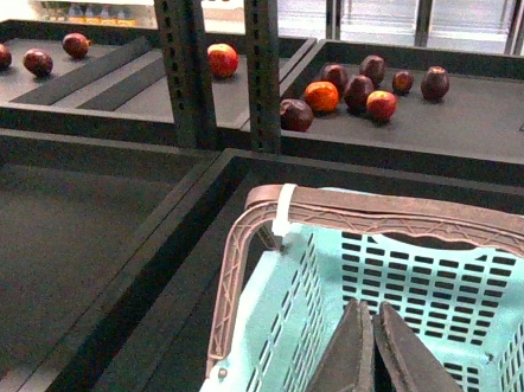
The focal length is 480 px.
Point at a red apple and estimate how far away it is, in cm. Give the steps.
Position in the image: (382, 102)
Opposite edges: (379, 121), (383, 92)
Size in pixels = sqrt((383 - 379)^2 + (121 - 92)^2) = 29 px
Physical size ≈ 7.3 cm
Depth = focal length * physical size / size in pixels = 480 * 7.3 / 29 = 120.8 cm
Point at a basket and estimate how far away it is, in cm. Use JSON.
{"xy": [506, 319], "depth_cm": 53.4}
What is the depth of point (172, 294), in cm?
63.9
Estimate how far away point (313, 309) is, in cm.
52.9
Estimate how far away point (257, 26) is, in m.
0.727
